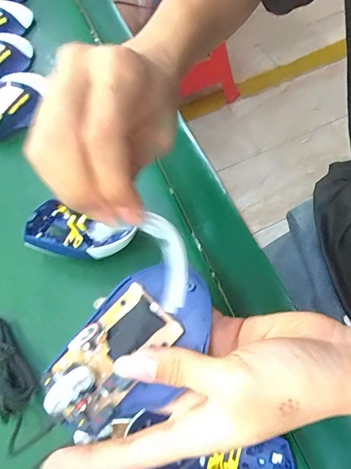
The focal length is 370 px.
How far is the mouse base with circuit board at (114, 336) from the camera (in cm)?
22.1
